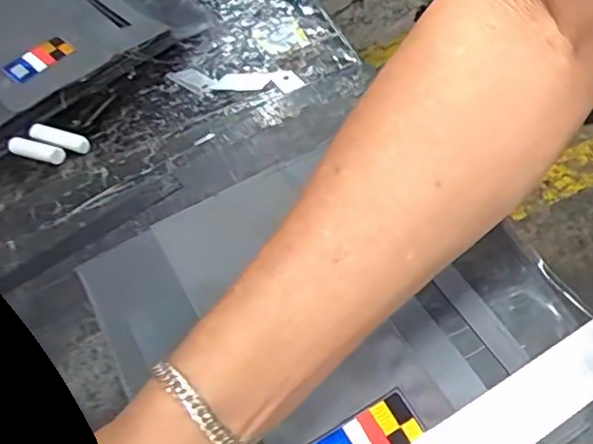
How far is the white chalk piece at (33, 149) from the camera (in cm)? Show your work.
Opposite edges: (7, 143), (65, 158)
Physical size ≈ 4.3 cm
Size in pixels = sqrt((65 - 7)^2 + (158 - 143)^2) = 60 px
Focal length ≈ 590 px
Distance from the camera = focal length * physical size / size in pixels = 590 * 4.3 / 60 = 42.3 cm
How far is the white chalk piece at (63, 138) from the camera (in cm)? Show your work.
Opposite edges: (29, 128), (90, 148)
Physical size ≈ 4.6 cm
Size in pixels = sqrt((90 - 29)^2 + (148 - 128)^2) = 64 px
Distance from the camera = focal length * physical size / size in pixels = 590 * 4.6 / 64 = 42.4 cm
